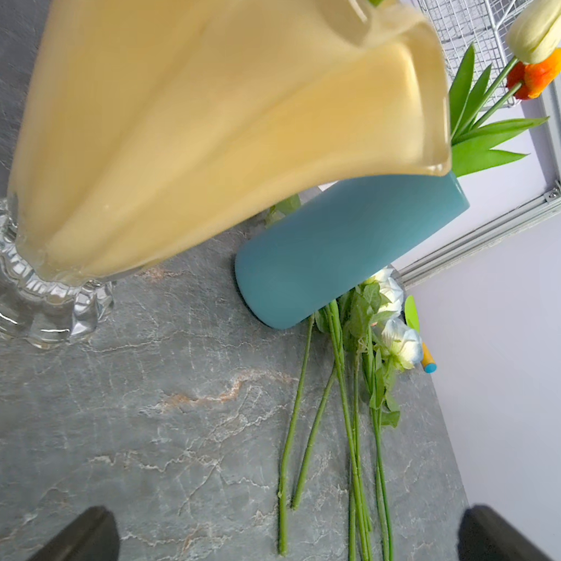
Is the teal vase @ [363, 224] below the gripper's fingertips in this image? no
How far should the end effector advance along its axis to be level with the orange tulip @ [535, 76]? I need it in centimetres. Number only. 27.8
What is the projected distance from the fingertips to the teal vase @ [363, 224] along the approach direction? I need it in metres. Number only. 0.249
